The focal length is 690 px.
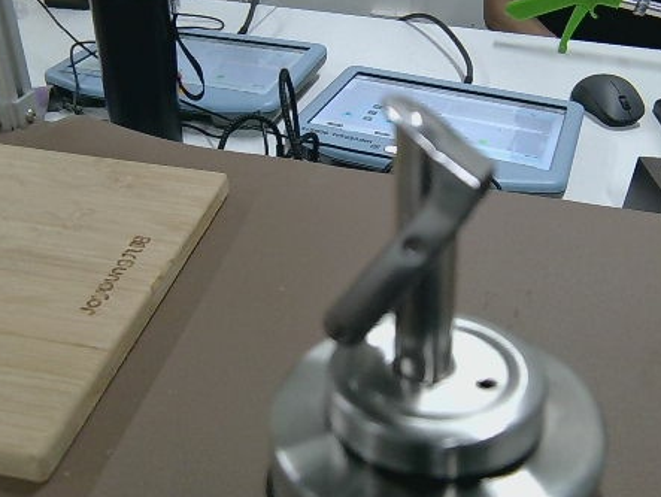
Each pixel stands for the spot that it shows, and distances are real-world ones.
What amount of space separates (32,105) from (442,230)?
19.20 inches

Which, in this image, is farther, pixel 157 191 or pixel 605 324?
pixel 157 191

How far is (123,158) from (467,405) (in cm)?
40.3

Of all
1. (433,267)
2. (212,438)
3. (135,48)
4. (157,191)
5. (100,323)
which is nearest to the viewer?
(433,267)

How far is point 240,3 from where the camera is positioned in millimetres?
1175

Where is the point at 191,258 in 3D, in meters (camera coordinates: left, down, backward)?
(0.084, 0.006, -0.422)

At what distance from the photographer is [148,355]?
35.6cm

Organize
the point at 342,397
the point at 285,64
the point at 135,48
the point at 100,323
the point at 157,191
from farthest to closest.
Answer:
the point at 285,64
the point at 135,48
the point at 157,191
the point at 100,323
the point at 342,397

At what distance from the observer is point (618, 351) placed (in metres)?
0.366

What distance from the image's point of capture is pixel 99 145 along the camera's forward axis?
1.705 feet

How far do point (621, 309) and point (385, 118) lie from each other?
0.425m

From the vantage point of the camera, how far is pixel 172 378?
344 mm

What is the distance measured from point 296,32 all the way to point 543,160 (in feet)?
1.708

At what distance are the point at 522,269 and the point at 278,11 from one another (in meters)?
0.851

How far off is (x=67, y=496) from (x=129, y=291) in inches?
4.44

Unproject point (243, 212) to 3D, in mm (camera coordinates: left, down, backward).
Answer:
(58, -24, -465)

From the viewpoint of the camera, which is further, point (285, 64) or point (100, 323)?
point (285, 64)

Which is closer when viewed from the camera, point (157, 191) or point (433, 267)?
point (433, 267)

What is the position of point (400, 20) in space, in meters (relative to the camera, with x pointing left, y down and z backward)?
(-0.116, -0.378, -1.128)

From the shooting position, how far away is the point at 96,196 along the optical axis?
0.445m

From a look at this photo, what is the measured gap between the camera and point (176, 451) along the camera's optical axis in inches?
12.21

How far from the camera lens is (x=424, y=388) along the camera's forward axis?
0.168 meters

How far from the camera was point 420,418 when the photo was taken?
161mm
